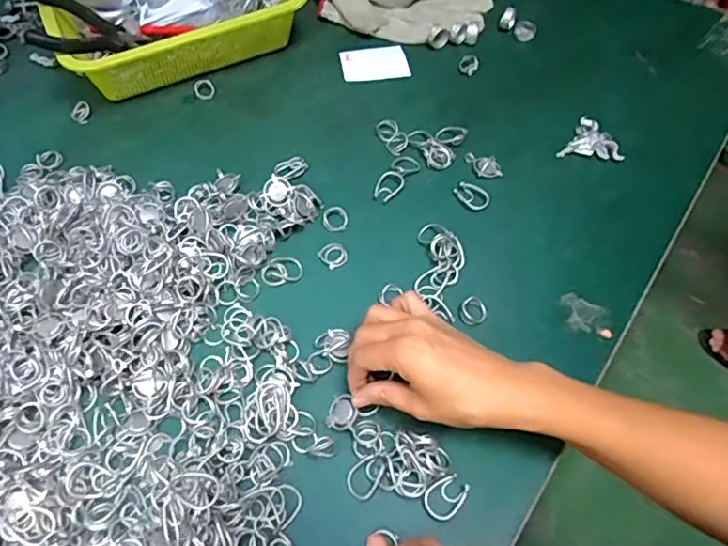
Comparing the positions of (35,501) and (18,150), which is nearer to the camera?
(35,501)

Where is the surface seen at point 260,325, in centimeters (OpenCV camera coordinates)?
(-8.3, 4.2, 44.3)

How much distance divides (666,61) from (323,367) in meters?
0.53

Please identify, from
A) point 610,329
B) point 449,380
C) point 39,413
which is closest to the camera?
point 449,380

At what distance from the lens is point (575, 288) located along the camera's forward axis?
491 mm

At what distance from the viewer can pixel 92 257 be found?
44.9 cm

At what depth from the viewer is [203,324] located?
1.470ft

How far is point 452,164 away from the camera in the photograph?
21.63 inches

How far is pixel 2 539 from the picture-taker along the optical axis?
1.161ft

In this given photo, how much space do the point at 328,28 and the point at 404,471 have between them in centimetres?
50.9

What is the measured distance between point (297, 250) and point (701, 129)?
42.6cm

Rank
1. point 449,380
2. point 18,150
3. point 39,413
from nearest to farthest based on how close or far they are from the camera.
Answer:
point 449,380, point 39,413, point 18,150

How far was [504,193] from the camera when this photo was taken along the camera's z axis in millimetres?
534

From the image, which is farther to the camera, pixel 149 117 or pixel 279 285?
pixel 149 117

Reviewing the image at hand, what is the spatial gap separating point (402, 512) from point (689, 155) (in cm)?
44.2

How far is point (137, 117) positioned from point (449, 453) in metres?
0.46

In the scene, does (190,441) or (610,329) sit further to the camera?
(610,329)

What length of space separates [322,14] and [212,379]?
469 mm

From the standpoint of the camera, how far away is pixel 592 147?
560 mm

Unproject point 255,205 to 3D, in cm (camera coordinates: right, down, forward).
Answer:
(-10.0, -6.3, 50.6)

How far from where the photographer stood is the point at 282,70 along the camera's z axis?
2.025 feet

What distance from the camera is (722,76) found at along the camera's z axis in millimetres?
629

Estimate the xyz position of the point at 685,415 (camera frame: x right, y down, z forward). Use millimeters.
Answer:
(202, 90, 370)
